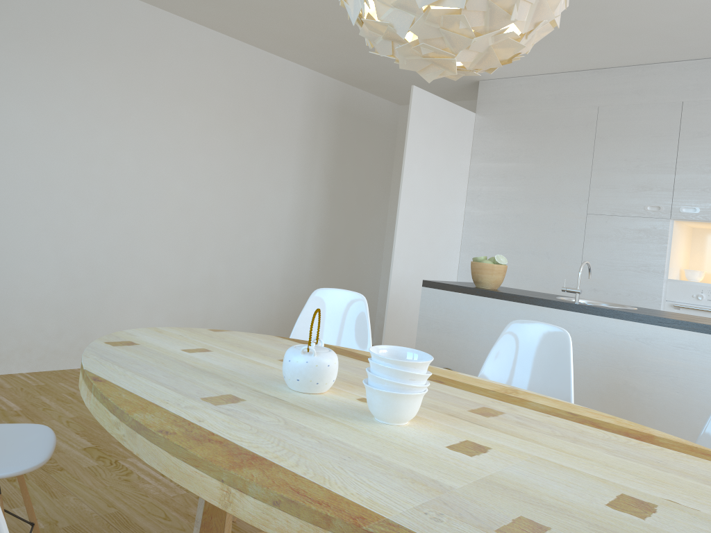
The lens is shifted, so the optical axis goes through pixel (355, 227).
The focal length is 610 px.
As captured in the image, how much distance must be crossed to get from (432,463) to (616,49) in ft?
13.2

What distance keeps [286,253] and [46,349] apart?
87.9 inches

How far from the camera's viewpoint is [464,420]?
1.50 meters

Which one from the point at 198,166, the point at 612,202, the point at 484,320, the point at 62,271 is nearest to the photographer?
the point at 484,320

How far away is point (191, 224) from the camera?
4986mm

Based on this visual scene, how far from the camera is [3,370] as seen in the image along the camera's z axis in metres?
4.00

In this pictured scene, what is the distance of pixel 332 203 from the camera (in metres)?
6.20

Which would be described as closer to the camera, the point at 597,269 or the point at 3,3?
the point at 3,3

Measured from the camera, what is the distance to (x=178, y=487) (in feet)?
8.58

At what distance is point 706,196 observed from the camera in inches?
168

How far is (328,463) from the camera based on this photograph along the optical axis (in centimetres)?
110

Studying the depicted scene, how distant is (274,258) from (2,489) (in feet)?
11.2

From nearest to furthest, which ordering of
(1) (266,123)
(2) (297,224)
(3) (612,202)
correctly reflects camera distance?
(3) (612,202)
(1) (266,123)
(2) (297,224)

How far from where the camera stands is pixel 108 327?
452 cm

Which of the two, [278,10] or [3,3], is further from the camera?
[278,10]

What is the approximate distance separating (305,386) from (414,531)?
2.34ft

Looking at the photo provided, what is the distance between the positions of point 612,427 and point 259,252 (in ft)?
13.9

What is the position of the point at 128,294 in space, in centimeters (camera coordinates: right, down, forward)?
(-170, 50, 462)

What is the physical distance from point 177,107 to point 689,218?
153 inches

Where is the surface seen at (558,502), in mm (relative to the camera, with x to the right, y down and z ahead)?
(347, 469, 1049)

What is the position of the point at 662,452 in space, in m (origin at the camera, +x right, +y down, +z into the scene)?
(0.71, 0.52, 1.42)

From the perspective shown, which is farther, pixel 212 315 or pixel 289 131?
pixel 289 131

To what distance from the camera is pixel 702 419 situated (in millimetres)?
2593
